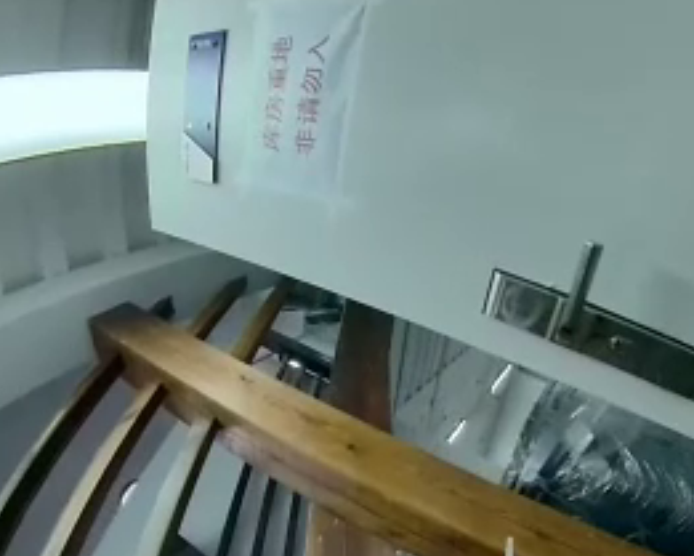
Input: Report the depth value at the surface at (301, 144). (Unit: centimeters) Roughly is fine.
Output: 74 cm.
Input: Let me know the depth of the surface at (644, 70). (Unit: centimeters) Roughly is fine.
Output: 39 cm.
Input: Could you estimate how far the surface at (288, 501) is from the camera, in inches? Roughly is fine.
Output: 94 in.
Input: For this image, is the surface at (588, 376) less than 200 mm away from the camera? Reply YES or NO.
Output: NO.
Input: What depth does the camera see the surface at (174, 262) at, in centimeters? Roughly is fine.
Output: 157 cm.
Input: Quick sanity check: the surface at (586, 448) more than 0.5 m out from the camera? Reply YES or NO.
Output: YES.
